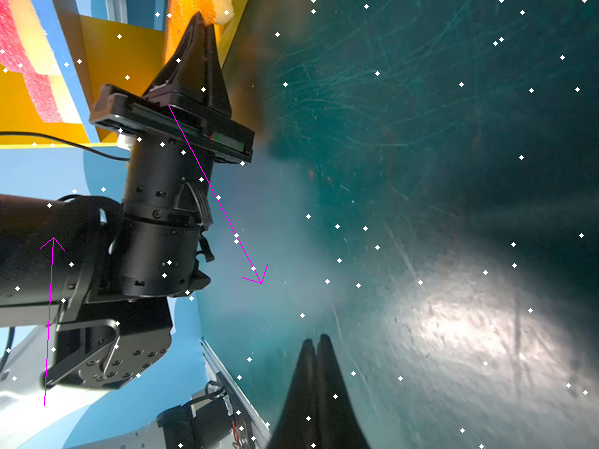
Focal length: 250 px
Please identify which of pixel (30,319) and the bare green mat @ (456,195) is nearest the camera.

bare green mat @ (456,195)

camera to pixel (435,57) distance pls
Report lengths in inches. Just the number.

3.7

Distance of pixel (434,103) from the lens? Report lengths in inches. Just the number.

3.9

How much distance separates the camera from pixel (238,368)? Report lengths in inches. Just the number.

18.4

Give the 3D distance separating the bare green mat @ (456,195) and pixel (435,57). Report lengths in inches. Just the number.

2.1

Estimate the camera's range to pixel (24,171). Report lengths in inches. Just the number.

24.9

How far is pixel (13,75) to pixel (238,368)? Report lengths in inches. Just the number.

20.6

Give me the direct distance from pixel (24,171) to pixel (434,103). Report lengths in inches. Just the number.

35.3

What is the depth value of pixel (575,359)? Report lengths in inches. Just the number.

3.1

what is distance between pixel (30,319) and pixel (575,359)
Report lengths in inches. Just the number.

10.1

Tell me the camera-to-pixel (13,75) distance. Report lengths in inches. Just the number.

13.7

